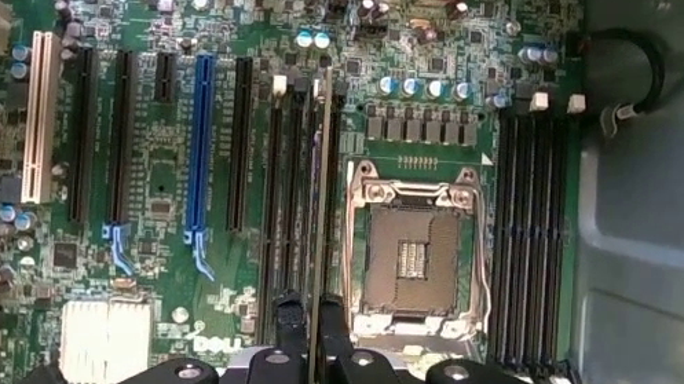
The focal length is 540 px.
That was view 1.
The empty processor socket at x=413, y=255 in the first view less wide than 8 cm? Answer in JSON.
{"answer": true}

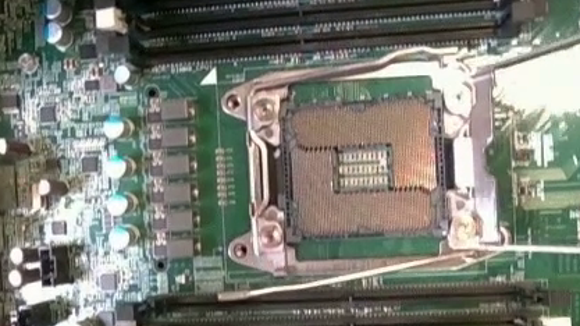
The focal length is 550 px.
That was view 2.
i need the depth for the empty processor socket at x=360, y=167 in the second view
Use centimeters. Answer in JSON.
{"answer_cm": 20.1}

